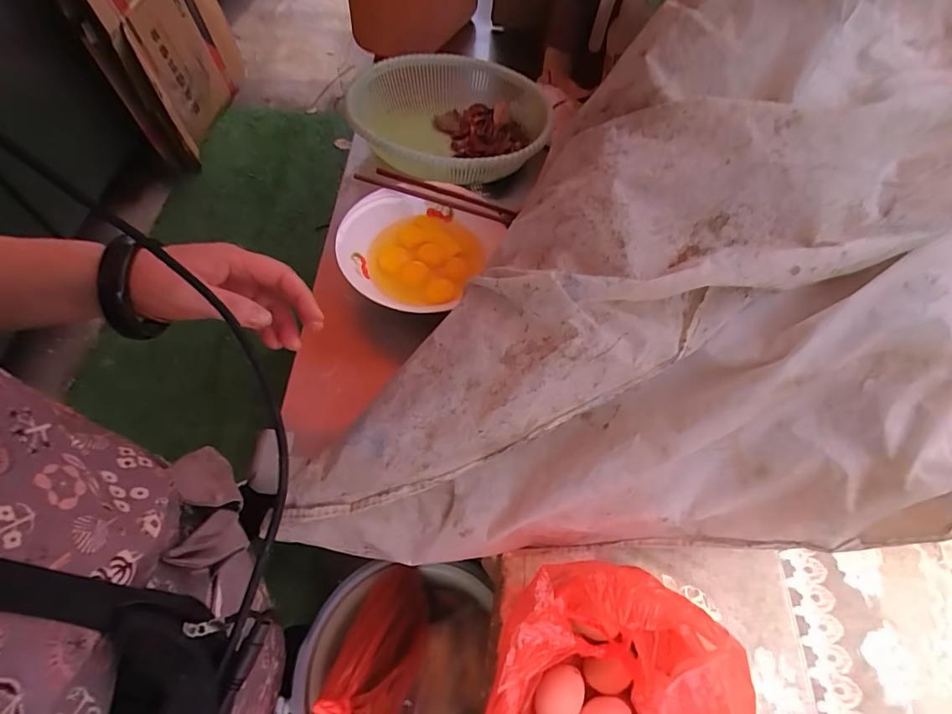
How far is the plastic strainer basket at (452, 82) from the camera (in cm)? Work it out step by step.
Edges: (345, 101), (552, 130)
Physical size ~ 31.5 cm
Apparent size = sqrt((552 - 345)**2 + (130 - 101)**2) = 209 px
Focal length ~ 470 px
Distance = focal length * physical size / apparent size = 470 * 31.5 / 209 = 70.8 cm
